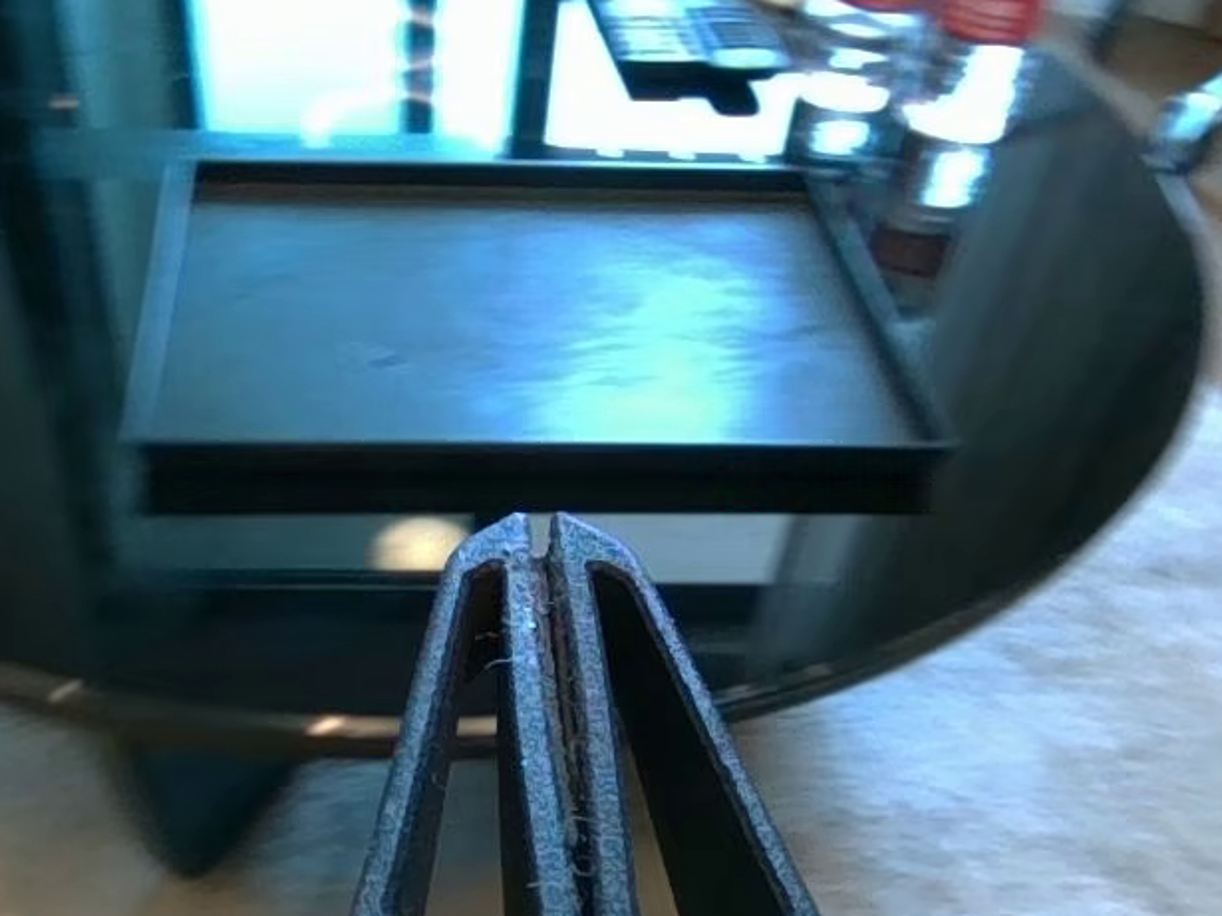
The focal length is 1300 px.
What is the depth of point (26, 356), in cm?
61.9
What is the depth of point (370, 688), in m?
0.489
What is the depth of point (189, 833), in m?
0.894
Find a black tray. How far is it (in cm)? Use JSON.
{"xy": [547, 330], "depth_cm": 63.8}
